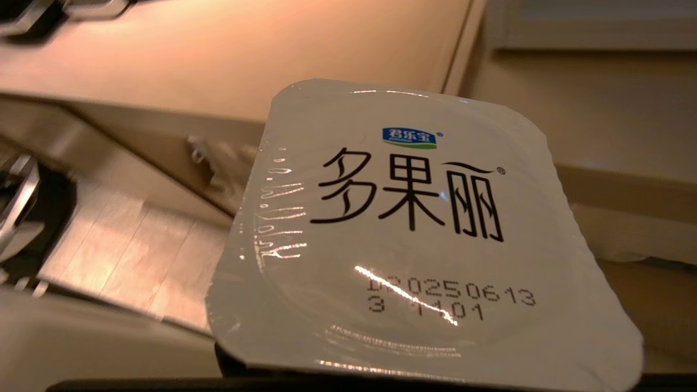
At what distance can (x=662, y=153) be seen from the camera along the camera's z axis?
0.306m

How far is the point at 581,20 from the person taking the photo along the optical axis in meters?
0.333

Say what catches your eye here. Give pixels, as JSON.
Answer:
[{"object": "white foil-lidded cup", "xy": [413, 239]}]

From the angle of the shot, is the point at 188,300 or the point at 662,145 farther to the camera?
the point at 188,300

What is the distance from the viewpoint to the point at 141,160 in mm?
942

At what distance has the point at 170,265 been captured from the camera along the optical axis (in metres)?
1.599

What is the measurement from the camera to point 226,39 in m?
0.596

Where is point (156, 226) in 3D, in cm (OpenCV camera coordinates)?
(-94.2, 14.1, 171.7)

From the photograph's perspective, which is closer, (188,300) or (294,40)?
(294,40)

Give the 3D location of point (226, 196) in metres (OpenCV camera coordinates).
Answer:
(-0.384, -0.002, 1.103)

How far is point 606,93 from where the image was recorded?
0.342 metres

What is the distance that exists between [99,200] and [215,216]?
3.410 ft

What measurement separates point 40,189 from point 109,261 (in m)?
0.571

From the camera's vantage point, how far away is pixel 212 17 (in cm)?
64.2

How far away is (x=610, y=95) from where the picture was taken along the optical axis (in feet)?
1.115

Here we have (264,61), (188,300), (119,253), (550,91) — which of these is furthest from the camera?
(119,253)

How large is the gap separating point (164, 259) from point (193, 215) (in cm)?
25.2

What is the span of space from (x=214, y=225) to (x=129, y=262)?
0.496 metres
